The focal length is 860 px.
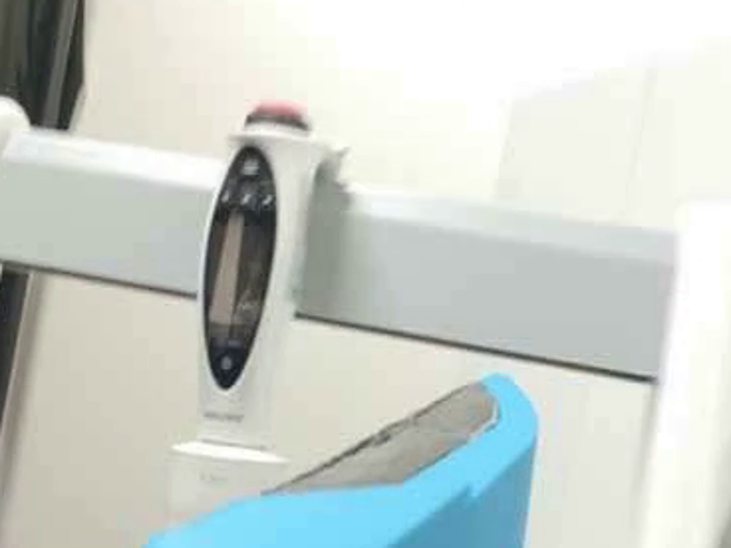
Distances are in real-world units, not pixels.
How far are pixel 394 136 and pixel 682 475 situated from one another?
934 millimetres

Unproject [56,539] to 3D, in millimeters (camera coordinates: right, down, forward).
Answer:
(-434, 375, 1229)

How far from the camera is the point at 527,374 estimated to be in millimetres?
464

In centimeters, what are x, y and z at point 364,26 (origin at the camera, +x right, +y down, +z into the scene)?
(-0.1, -33.5, 117.8)

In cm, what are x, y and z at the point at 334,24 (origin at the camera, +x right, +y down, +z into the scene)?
(-4.2, -34.1, 118.9)

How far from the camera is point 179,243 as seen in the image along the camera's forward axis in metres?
0.312

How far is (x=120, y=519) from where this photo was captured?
119.9 centimetres

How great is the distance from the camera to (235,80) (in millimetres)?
1221

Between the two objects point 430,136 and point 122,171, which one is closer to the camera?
point 122,171

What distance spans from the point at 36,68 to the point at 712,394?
3.914 feet

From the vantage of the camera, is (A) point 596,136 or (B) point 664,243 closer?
(B) point 664,243

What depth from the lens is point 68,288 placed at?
4.103 feet

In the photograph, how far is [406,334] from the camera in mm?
300

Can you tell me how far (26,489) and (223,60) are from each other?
67.3 centimetres

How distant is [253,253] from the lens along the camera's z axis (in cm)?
28.1

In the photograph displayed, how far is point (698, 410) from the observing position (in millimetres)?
265

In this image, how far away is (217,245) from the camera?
0.929 feet

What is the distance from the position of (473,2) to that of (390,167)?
23.8 cm

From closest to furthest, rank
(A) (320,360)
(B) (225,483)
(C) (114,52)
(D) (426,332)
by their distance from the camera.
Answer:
(B) (225,483) < (D) (426,332) < (A) (320,360) < (C) (114,52)

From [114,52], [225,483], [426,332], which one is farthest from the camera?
[114,52]

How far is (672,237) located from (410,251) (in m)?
0.087

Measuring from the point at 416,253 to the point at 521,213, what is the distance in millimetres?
38

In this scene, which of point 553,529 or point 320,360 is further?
point 320,360
